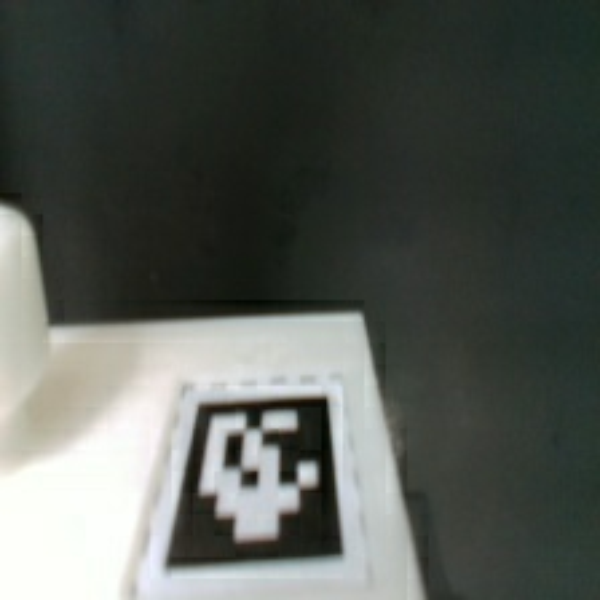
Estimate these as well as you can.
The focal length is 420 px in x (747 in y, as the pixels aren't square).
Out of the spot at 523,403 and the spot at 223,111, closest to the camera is the spot at 223,111.
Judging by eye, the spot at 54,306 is 12.6 cm from the camera.
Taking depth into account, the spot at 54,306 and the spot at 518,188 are 13.8 cm apart.
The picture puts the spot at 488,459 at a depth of 14.6 cm.
